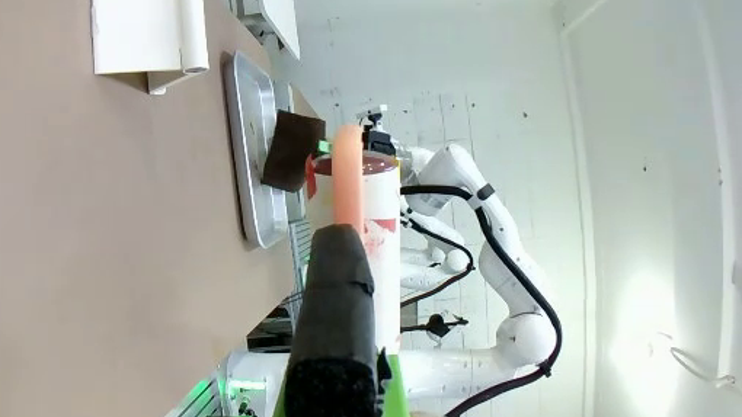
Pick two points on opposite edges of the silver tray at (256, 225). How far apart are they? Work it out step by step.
True span ≈ 36.8 cm
Edge pixels: (246, 57), (266, 245)
Apparent span = √((266 − 246)² + (245 − 57)²) = 189 px
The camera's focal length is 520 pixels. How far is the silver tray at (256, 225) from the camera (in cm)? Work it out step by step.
Depth = focal length × true span / apparent span = 520 × 36.8 / 189 = 101.2 cm
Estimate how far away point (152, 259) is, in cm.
53.8
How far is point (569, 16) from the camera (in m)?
3.334
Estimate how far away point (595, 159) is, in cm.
330.3
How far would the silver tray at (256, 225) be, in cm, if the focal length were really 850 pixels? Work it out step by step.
Depth = focal length × true span / apparent span = 850 × 36.8 / 189 = 165.5 cm
